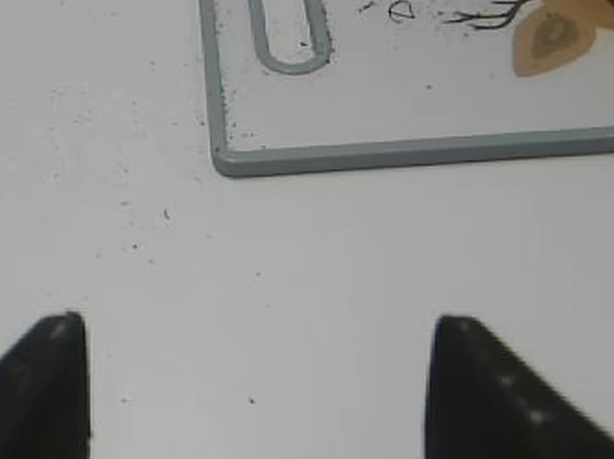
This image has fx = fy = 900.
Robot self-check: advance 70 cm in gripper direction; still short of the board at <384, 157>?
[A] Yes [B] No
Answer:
[B] No
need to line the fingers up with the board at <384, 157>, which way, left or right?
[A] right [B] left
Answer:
[A] right
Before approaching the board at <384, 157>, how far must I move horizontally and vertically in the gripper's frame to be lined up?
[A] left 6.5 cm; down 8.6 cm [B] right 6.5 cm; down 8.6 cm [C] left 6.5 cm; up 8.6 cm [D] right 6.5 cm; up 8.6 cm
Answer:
[B] right 6.5 cm; down 8.6 cm
